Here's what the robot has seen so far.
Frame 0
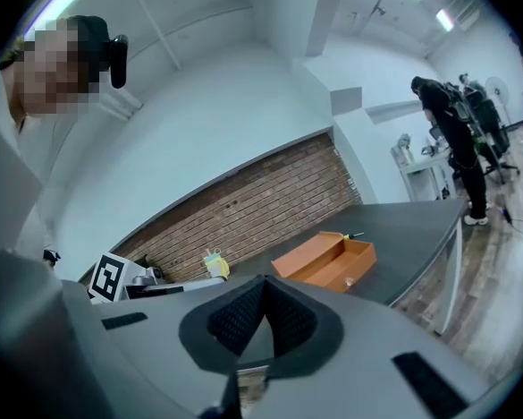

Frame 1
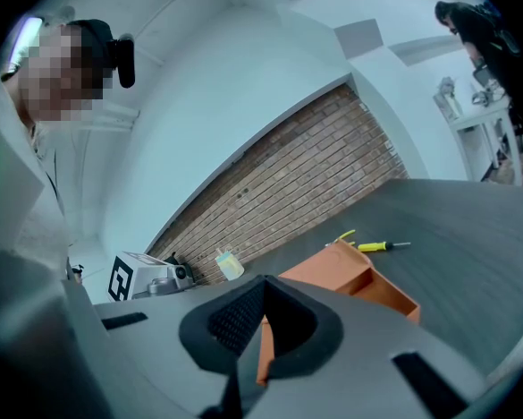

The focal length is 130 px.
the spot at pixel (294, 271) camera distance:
0.335 m.
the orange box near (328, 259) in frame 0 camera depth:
0.405 m.
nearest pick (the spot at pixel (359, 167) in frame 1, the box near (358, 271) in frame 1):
The box near (358, 271) in frame 1.
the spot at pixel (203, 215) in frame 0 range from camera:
1.158 m.
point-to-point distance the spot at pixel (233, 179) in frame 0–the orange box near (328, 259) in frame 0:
0.980 m.
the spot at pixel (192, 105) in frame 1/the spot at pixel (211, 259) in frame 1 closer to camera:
The spot at pixel (192, 105) in frame 1.
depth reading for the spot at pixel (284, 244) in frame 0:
0.876 m.
